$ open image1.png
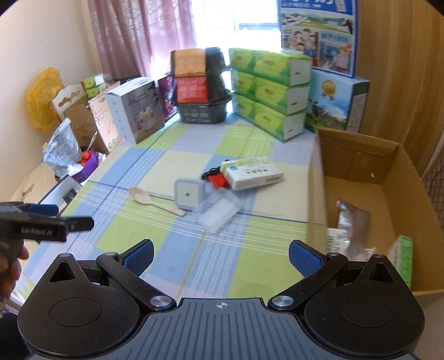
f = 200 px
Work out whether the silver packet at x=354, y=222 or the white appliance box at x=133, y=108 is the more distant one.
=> the white appliance box
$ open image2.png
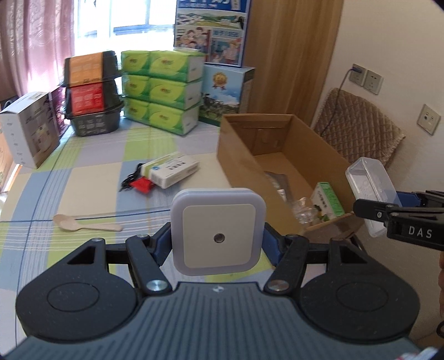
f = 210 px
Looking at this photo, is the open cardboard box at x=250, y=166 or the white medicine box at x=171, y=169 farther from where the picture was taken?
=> the white medicine box
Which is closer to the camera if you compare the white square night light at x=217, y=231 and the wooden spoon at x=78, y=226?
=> the white square night light
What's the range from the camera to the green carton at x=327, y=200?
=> 15.3 inches
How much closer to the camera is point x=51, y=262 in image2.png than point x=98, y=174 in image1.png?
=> 11.3 inches
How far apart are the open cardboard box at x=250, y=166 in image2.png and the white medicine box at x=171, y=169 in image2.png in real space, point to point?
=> 6.8 inches
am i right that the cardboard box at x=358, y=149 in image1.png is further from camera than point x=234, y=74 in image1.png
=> no
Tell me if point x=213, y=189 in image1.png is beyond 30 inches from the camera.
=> no
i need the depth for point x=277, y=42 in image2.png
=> 26.0 inches
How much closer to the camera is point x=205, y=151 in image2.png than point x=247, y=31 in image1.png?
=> 27.5 inches
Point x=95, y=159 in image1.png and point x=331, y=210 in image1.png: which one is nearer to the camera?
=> point x=331, y=210 in image1.png
